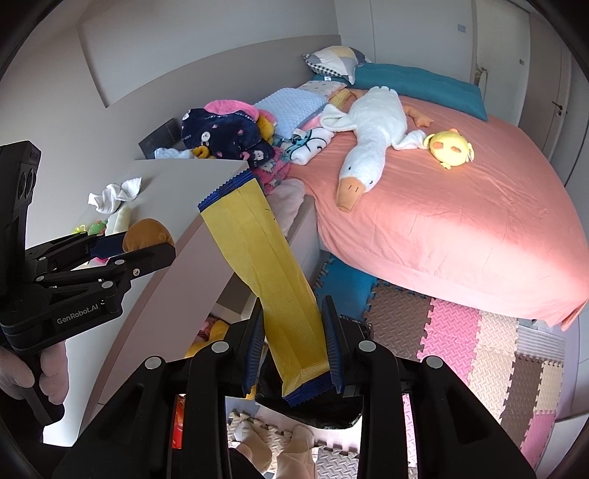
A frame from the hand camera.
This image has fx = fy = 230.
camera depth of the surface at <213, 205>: 14.8 centimetres
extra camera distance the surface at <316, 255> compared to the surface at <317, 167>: 19.2 centimetres
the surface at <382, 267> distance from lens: 86.1 centimetres
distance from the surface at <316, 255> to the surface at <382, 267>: 28.7 centimetres
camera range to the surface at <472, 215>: 57.1 centimetres
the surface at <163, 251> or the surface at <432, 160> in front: the surface at <163, 251>
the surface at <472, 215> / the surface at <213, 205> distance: 77.3 centimetres
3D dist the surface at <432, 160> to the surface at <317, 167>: 48.8 centimetres
